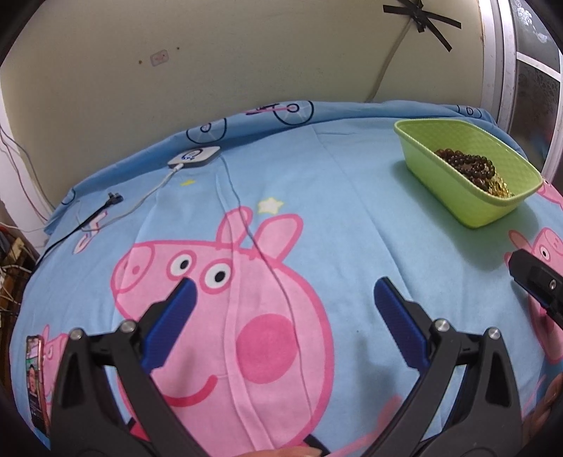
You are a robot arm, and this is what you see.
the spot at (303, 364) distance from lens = 0.11 metres
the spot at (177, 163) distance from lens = 0.34 metres
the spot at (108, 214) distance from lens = 0.29 metres
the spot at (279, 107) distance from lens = 0.34 metres
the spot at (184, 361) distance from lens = 0.12 metres
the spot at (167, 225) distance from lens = 0.23 metres
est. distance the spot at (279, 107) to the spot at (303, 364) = 0.36 metres
